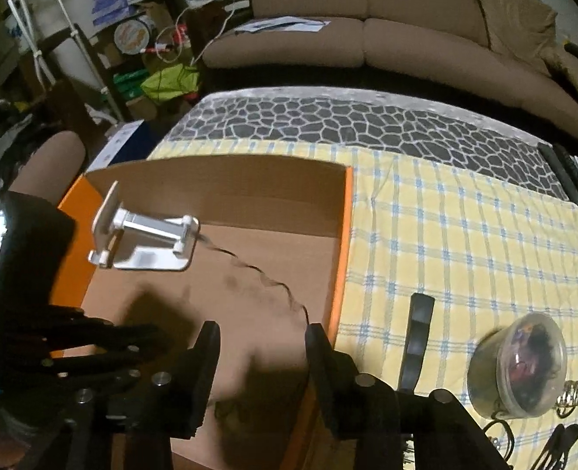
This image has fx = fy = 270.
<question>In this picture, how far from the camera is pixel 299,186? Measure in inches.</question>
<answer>8.7 inches.</answer>
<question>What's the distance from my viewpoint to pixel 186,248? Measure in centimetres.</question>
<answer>25.5 centimetres.</answer>
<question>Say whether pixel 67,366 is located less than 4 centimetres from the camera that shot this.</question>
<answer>Nope.</answer>
